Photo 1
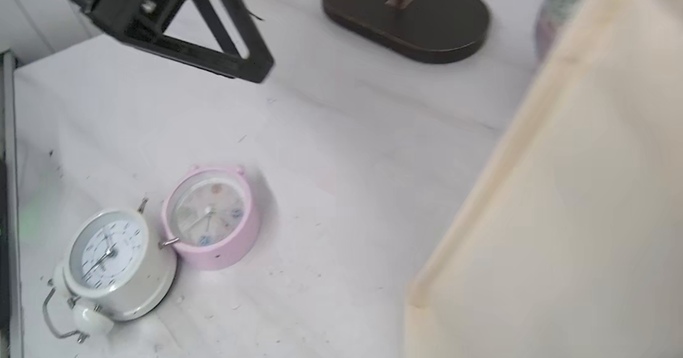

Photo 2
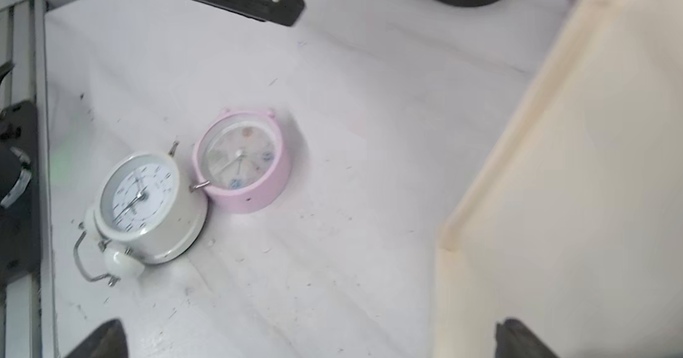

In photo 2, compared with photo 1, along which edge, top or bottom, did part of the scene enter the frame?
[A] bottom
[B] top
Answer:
A
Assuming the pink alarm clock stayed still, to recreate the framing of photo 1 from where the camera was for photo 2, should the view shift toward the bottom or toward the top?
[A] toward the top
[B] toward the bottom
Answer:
A
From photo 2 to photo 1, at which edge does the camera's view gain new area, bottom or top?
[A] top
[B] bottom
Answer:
A
